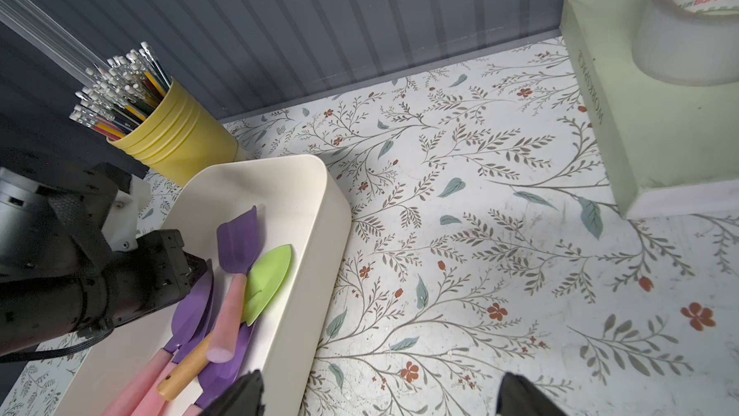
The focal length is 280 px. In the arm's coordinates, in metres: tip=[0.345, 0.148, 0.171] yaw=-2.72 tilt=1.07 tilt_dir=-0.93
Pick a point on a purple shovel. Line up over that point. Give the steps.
Purple shovel: at (219, 374)
Where the gripper would land: (458, 408)
Gap right in the picture ≈ -0.255 m
Gap up in the picture ≈ 0.030 m
Picture right, in the arm's axes = (cos(yaw), sin(yaw)) = (cos(-2.72), sin(-2.72)) = (-0.912, -0.409)
Picture up, in the arm's axes = (-sin(yaw), cos(yaw)) = (0.409, -0.912)
Move = gap right × picture right + gap up × picture up = -0.255 × (-0.912, -0.409) + 0.030 × (0.409, -0.912) = (0.245, 0.077) m
Target = tip + move = (0.345, 0.148) + (0.245, 0.077) = (0.590, 0.225) m
Length of the move = √(0.245² + 0.077²) = 0.257 m
Lined up before moving (within 0.02 m)? 0.257 ≥ 0.02, so no
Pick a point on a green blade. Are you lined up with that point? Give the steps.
Green blade: at (268, 273)
Where the gripper would land: (458, 408)
Gap right in the picture ≈ -0.213 m
Gap up in the picture ≈ 0.135 m
Picture right, in the arm's axes = (cos(yaw), sin(yaw)) = (cos(-2.72), sin(-2.72)) = (-0.912, -0.409)
Picture up, in the arm's axes = (-sin(yaw), cos(yaw)) = (0.409, -0.912)
Move = gap right × picture right + gap up × picture up = -0.213 × (-0.912, -0.409) + 0.135 × (0.409, -0.912) = (0.249, -0.036) m
Target = tip + move = (0.345, 0.148) + (0.249, -0.036) = (0.594, 0.112) m
Length of the move = √(0.249² + (-0.036)²) = 0.252 m
Lined up (within 0.02 m)? 0.252 ≥ 0.02, so no
